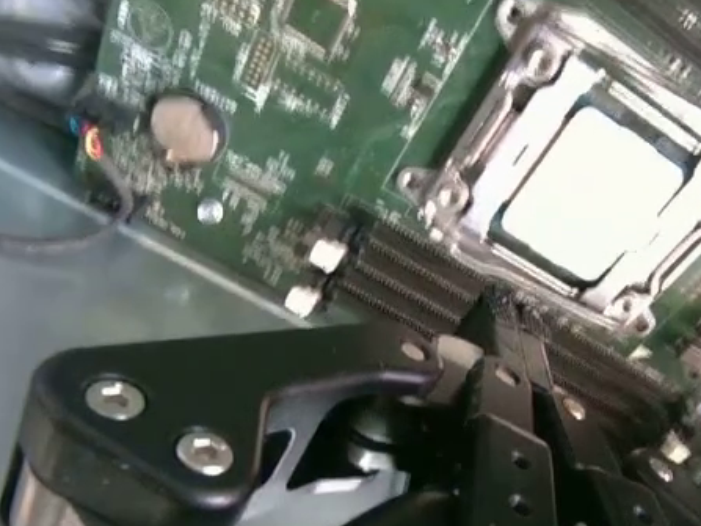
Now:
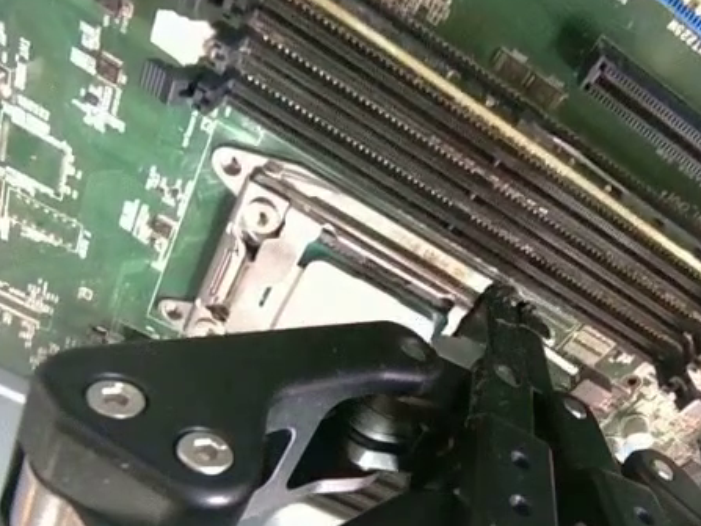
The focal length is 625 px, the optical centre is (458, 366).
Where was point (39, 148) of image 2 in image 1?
[325, 3]
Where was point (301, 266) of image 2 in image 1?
[568, 117]
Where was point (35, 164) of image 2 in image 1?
[316, 21]
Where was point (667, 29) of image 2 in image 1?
out of view
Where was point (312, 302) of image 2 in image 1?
[567, 158]
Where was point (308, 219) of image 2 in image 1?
[584, 66]
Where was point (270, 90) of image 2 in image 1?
out of view
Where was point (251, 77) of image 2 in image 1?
out of view
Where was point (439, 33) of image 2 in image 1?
out of view
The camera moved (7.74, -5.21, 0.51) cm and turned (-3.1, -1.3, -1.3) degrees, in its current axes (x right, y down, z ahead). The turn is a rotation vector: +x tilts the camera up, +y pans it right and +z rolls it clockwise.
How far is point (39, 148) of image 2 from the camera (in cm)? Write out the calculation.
In image 1: (325, 3)
Lens distortion: small
With the camera's turn undone = (325, 3) rotated by (3.1, 1.3, 1.3) degrees = (344, -45)
Shift in x = 344 - 39 = 305 px
Pixels from centre = 344 - 458 = -114 px
Depth = (focal length * move right - pixels from centre * move ahead) / shift = (625 * 7.74 - (-114) * 0.51) / 305 = (4837.5 - (-58.14)) / 305 = 4895.64 / 305 = 16.1 cm
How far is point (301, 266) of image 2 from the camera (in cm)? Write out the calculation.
In image 1: (568, 117)
Lens distortion: small
With the camera's turn undone = (568, 117) rotated by (3.1, 1.3, 1.3) degrees = (592, 79)
Shift in x = 592 - 301 = 291 px
Pixels from centre = 592 - 458 = 134 px
Depth = (focal length * move right - pixels from centre * move ahead) / shift = (625 * 7.74 - 134 * 0.51) / 291 = (4837.5 - 68.34) / 291 = 4769.16 / 291 = 16.4 cm
